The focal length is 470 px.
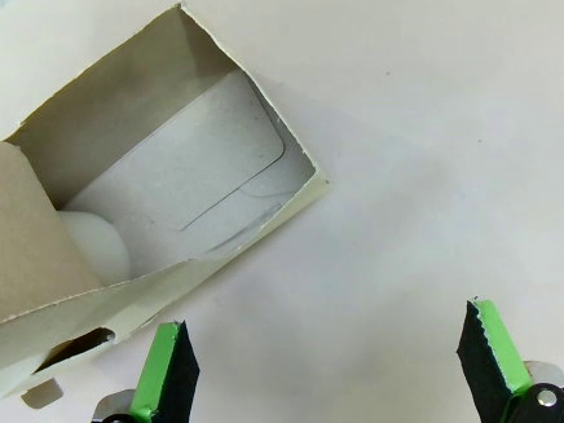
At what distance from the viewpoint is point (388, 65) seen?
0.777 ft

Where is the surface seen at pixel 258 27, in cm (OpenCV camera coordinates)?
(-1.4, -10.4, 25.2)

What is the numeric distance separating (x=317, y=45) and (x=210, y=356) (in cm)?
17.9

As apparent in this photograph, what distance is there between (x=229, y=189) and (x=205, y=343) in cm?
8.5

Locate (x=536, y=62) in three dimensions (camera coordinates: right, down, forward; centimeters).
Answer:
(13.8, -8.1, 22.1)

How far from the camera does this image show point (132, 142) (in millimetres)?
254

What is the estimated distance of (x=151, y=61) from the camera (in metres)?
0.19

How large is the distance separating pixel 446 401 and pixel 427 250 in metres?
0.08

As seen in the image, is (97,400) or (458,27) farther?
(97,400)

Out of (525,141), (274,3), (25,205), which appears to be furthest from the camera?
(274,3)

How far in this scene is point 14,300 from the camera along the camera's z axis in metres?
0.11

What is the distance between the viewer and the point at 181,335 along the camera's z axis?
127mm

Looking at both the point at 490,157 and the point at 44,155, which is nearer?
the point at 44,155

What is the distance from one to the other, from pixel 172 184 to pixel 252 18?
10.5 centimetres

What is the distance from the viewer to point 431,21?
0.766ft

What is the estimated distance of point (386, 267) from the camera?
0.23 meters

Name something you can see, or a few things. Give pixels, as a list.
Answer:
- carrier (82,241)

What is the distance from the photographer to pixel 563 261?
214 millimetres
